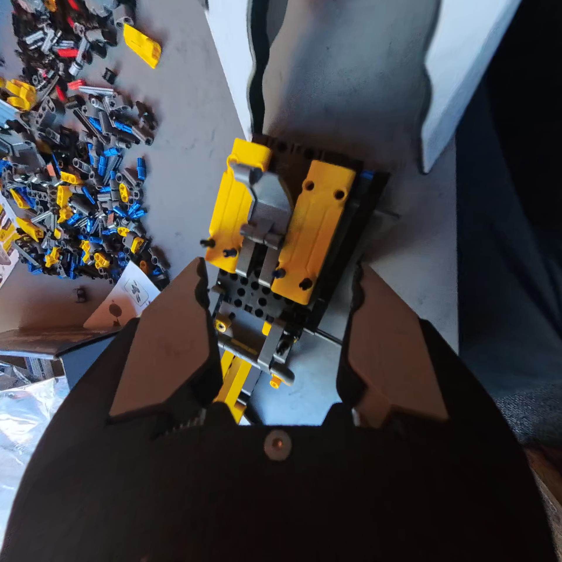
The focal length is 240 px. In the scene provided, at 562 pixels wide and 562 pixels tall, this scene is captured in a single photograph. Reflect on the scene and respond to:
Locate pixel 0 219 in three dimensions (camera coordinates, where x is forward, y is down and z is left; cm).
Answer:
(27.4, -7.2, 32.6)

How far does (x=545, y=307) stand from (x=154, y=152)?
33.2 cm

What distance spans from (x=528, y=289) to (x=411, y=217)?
0.134 m

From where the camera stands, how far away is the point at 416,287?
14.2cm

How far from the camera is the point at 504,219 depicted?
0.182 meters

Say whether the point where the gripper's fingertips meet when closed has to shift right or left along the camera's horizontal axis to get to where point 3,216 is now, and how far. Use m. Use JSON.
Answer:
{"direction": "left", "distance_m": 0.318}

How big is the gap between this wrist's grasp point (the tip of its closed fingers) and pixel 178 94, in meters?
0.145

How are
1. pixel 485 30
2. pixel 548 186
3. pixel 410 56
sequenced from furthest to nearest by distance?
pixel 548 186
pixel 410 56
pixel 485 30

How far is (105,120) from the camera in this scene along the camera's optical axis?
0.193 m

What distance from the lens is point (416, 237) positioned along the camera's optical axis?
13.8cm

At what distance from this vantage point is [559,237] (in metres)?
0.175

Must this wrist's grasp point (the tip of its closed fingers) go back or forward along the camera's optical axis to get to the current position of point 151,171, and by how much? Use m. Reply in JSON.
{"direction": "forward", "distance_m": 0.041}

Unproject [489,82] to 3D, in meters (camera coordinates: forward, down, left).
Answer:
(0.157, -0.132, -0.139)

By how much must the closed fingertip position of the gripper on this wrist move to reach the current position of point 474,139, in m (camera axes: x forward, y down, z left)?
(0.024, -0.091, -0.145)

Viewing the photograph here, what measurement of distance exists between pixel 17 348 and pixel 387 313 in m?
0.271

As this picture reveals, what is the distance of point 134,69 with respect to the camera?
0.598 ft

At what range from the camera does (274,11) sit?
0.384ft

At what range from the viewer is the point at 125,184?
0.196 m

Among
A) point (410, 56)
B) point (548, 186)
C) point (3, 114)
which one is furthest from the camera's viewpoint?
point (3, 114)

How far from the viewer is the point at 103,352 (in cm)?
7.5

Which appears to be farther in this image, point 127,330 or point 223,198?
point 223,198

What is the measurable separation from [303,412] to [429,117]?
195mm

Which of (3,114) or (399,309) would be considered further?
(3,114)

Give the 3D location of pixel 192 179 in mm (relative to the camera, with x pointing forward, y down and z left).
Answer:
(182, -78, 68)

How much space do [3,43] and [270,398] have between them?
41.2 cm

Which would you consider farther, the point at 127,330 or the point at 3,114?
the point at 3,114
